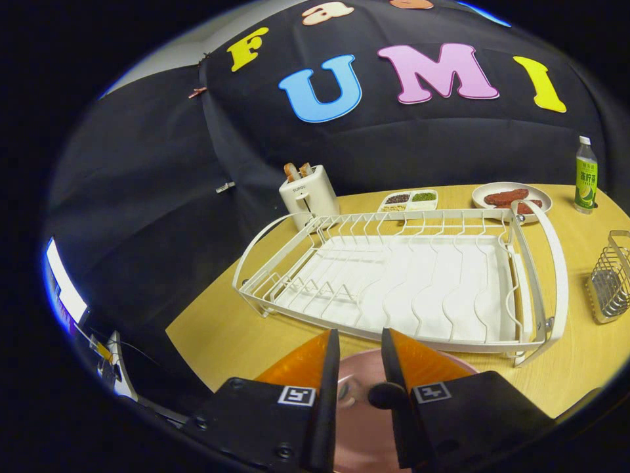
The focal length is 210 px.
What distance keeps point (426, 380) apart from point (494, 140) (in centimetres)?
74.8

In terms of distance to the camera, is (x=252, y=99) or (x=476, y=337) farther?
(x=252, y=99)

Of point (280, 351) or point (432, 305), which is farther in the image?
point (280, 351)

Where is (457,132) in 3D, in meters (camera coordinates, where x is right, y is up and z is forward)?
(0.416, 0.386, 0.482)

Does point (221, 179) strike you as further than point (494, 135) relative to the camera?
Yes

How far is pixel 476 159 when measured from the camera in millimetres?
499

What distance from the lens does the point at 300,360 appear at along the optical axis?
9.6cm

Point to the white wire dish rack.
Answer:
(407, 282)

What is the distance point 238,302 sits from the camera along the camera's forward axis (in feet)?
1.488

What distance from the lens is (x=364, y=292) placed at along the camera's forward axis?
0.316 metres

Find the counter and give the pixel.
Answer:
(590,374)

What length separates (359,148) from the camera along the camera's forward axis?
68.2 cm

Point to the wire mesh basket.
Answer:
(617, 279)

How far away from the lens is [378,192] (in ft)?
2.294

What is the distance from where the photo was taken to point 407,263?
0.331m

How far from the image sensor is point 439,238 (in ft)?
1.135

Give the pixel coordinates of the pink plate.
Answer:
[361,420]

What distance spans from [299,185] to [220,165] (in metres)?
0.632

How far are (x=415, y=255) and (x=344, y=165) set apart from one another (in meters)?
0.535

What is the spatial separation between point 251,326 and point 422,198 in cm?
54.0

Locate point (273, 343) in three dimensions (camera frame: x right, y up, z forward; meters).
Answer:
(-0.074, -0.189, 0.295)

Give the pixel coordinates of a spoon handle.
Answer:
(387, 395)
